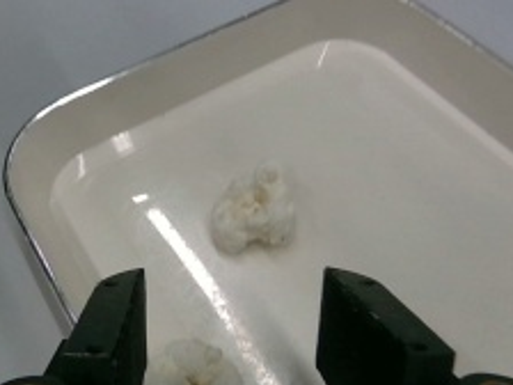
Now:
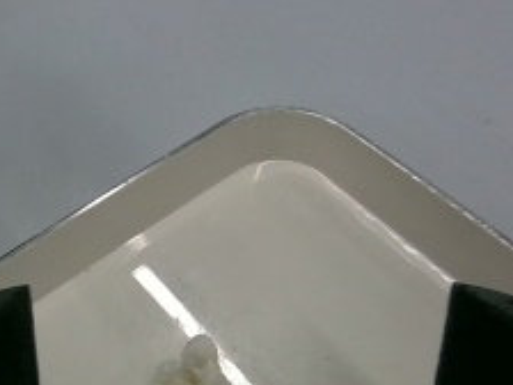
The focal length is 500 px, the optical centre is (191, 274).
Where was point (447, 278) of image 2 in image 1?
[498, 145]
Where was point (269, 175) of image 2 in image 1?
[335, 53]
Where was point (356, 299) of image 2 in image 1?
[411, 155]
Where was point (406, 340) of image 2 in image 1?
[456, 191]
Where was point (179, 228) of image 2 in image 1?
[248, 89]
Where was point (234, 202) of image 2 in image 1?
[301, 72]
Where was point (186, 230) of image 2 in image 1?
[255, 91]
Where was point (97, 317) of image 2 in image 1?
[169, 154]
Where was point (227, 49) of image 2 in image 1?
out of view
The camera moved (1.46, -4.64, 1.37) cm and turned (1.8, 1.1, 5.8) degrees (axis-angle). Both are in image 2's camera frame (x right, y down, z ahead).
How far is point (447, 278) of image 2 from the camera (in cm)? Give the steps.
Same point in image 1: (498, 145)
Lens distortion: small
With the camera's turn undone = (498, 145) rotated by (-1.8, -1.1, -5.8) degrees = (469, 134)
Shift in y = 134 - 278 = -144 px
Pixels from centre = 134 - 274 = -140 px
Depth = (focal length × move down - pixels from centre × move ahead) / shift = (500 × (-4.64) - (-140) × 1.37) / (-144) = (-2320 - (-191.8)) / (-144) = -2128.2 / (-144) = 14.8 cm
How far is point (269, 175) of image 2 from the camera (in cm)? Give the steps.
Same point in image 1: (335, 53)
Lens distortion: small
With the camera's turn undone = (335, 53) rotated by (-1.8, -1.1, -5.8) degrees = (301, 60)
Shift in y = 60 - 175 = -115 px
Pixels from centre = 60 - 274 = -214 px
Depth = (focal length × move down - pixels from centre × move ahead) / shift = (500 × (-4.64) - (-214) × 1.37) / (-115) = (-2320 - (-293.18)) / (-115) = -2026.82 / (-115) = 17.6 cm
